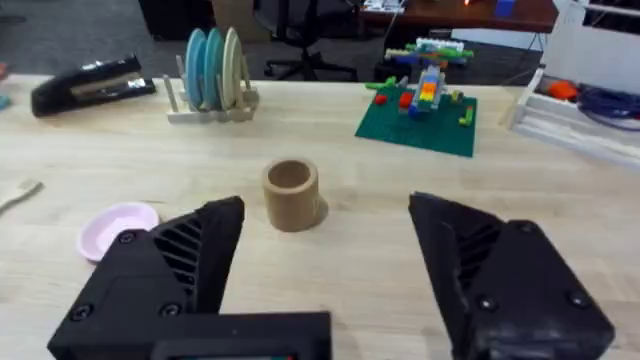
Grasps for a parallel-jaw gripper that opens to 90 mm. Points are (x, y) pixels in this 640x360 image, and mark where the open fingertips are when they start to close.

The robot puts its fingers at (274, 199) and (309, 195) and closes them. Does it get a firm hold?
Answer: No

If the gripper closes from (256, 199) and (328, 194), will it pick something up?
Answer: Yes

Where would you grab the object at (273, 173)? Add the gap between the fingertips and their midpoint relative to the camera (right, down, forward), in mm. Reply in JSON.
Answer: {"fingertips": [[255, 198], [328, 191]], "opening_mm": 78, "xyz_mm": [-34, 22, 392]}

